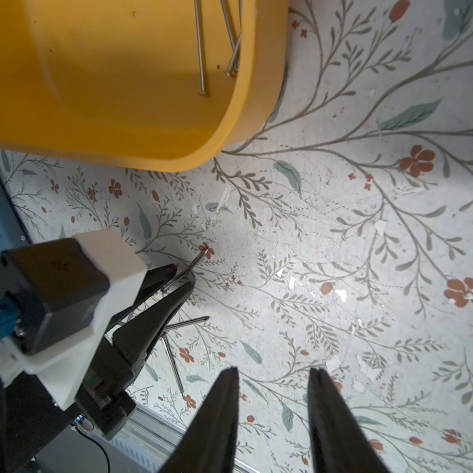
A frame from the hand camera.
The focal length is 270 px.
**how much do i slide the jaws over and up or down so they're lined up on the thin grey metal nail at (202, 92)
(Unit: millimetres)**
left: 51 millimetres / up: 86 millimetres

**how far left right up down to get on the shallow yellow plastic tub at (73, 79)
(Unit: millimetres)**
left: 171 millimetres / up: 95 millimetres

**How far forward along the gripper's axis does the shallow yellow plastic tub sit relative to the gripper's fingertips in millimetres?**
185 millimetres

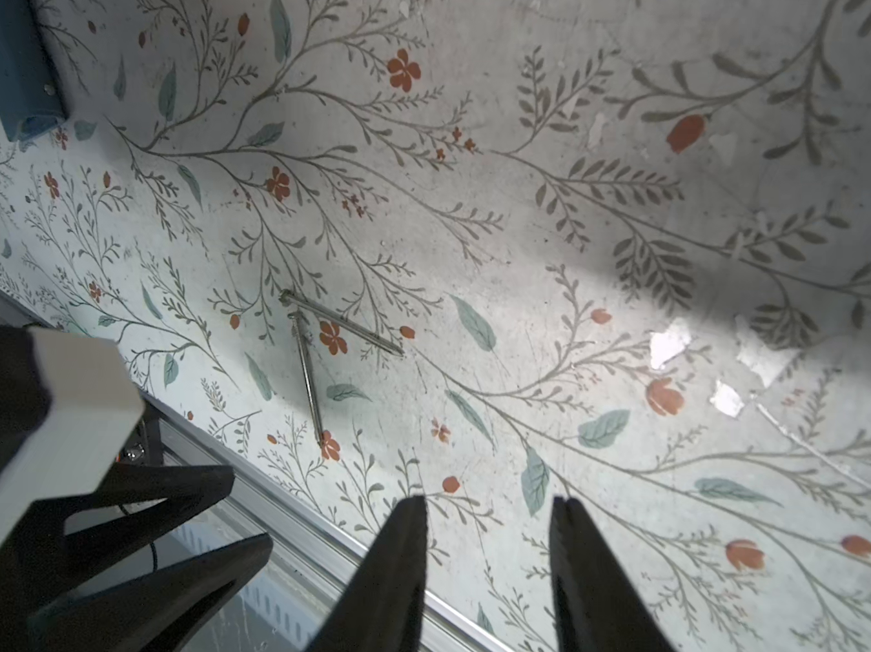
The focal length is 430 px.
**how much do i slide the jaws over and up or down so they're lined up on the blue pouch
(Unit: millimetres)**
left: 300 millimetres / up: 79 millimetres

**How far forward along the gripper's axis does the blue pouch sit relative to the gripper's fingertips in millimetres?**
228 millimetres

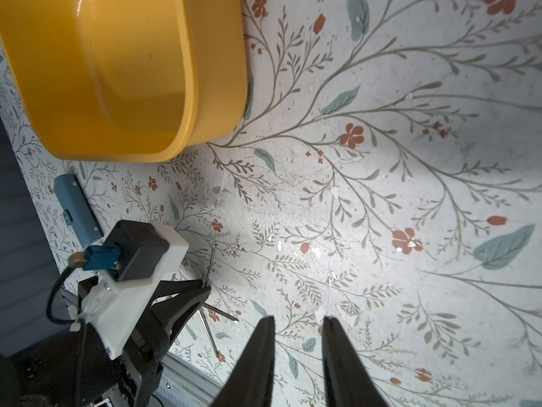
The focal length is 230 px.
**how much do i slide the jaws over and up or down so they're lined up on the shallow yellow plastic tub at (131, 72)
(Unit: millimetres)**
left: 178 millimetres / up: 92 millimetres

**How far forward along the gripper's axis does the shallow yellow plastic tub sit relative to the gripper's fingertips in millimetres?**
201 millimetres

